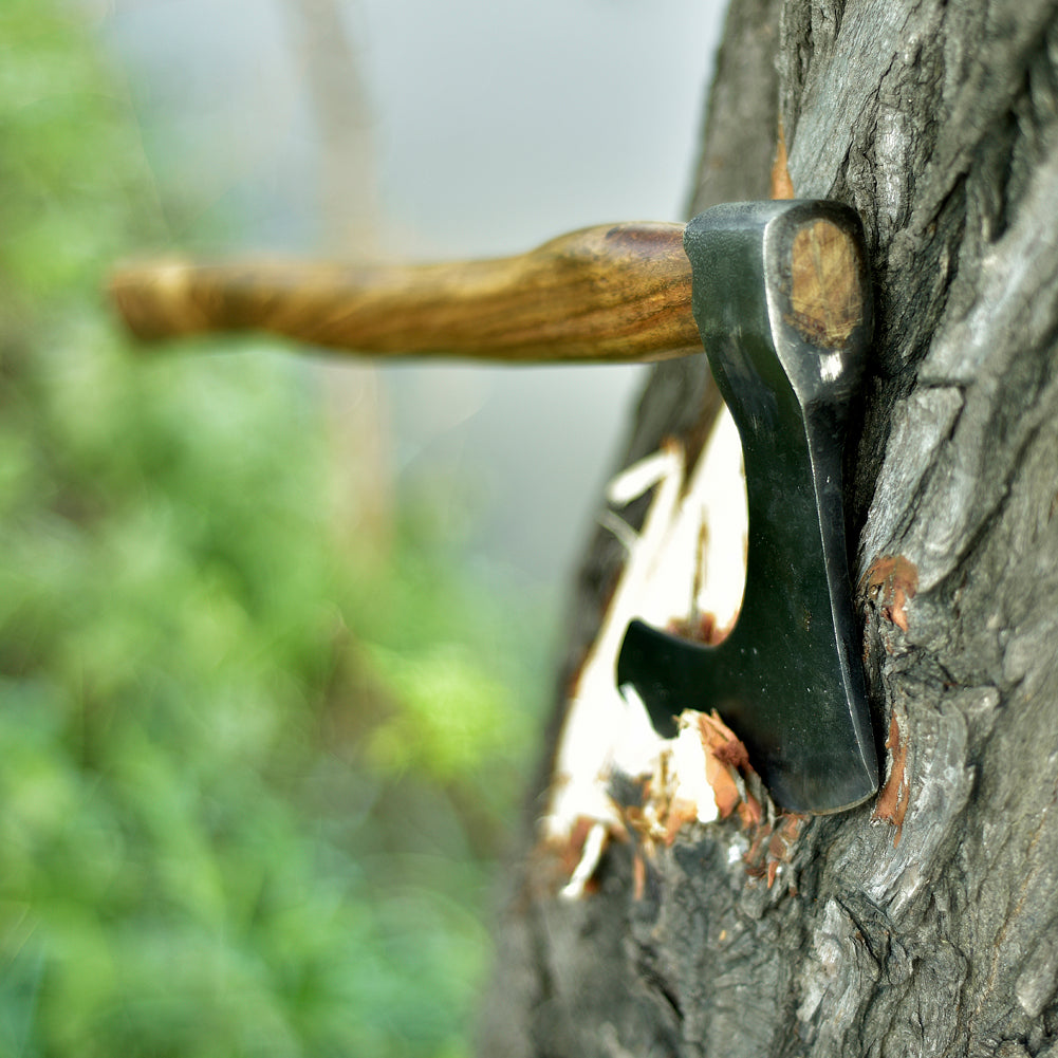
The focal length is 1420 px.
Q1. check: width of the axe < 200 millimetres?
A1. Yep

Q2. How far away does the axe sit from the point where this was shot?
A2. Around 416 millimetres

